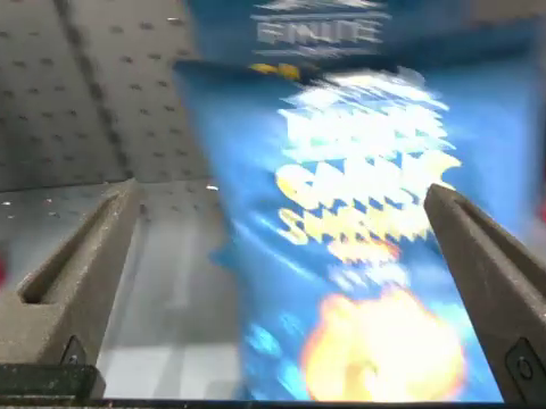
- Depth comparison between point 42,172 and point 162,34: which is farther?
= point 42,172
- Which is at a greater distance from the camera, point 524,350 or point 463,124?
= point 463,124
- Straight-line distance, point 42,172 to point 96,316 in inches? Leave out the unit.
= 16.3
- depth check: point 96,316 vs point 281,291, which is farther
= point 281,291
- Depth estimate for point 264,336, please. Use inches. Leave out the unit.
= 9.3
- what's the real distance point 524,350 to point 463,124
Use inches. Leave out the unit.
= 8.4
